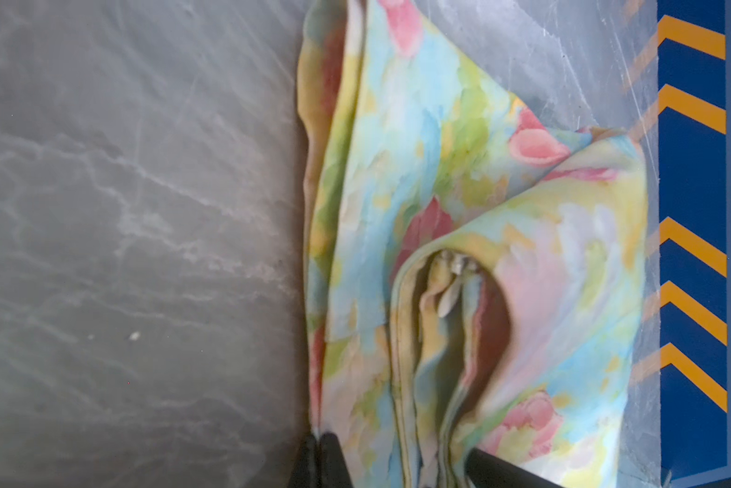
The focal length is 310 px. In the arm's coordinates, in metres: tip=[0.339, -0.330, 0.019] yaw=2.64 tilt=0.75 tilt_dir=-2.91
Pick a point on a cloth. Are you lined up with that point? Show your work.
Cloth: at (500, 181)
Going straight down, the gripper lands at: (307, 445)
Error right in the picture ≈ 0.068 m
Error up in the picture ≈ 0.083 m
Picture right, in the arm's axes = (cos(yaw), sin(yaw)) = (cos(2.64), sin(2.64)) = (-0.877, 0.481)
Picture up, in the arm's axes = (-sin(yaw), cos(yaw)) = (-0.481, -0.877)
Move = error right · picture right + error up · picture up = 0.068 · (-0.877, 0.481) + 0.083 · (-0.481, -0.877) = (-0.100, -0.040) m
Goal = tip + move = (0.339, -0.330) + (-0.100, -0.040) = (0.239, -0.370) m
Length of the move = √((-0.100)² + (-0.040)²) = 0.108 m
Lined up (within 0.02 m)? 0.108 ≥ 0.02, so no
